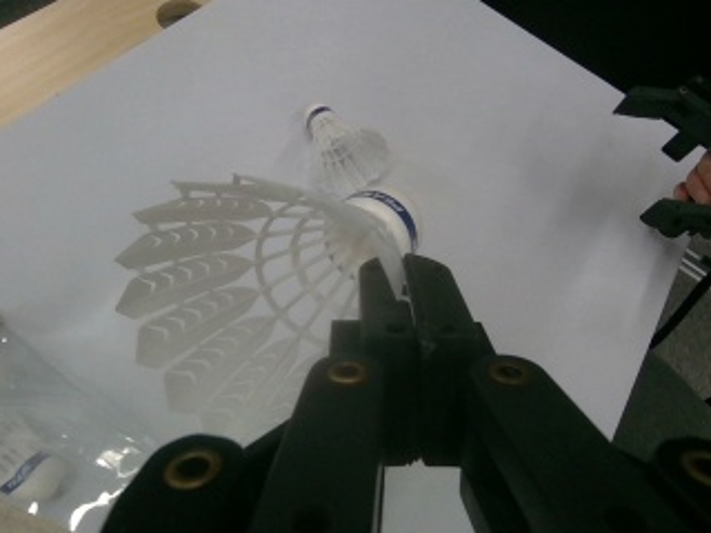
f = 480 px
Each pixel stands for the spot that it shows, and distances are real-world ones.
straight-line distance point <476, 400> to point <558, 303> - 14.2 in
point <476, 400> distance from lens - 2.7 in
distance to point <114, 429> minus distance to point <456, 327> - 8.0 in
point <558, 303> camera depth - 15.6 in
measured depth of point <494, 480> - 2.6 in
